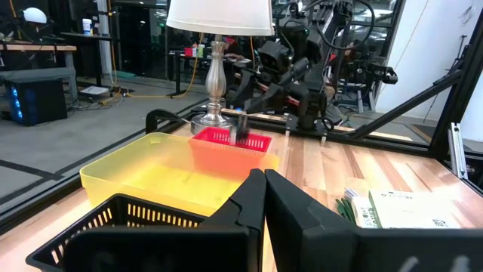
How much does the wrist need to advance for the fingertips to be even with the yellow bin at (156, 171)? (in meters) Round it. ~0.32 m.
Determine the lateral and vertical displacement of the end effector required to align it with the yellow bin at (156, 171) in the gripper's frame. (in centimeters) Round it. Left 18 cm and down 16 cm.
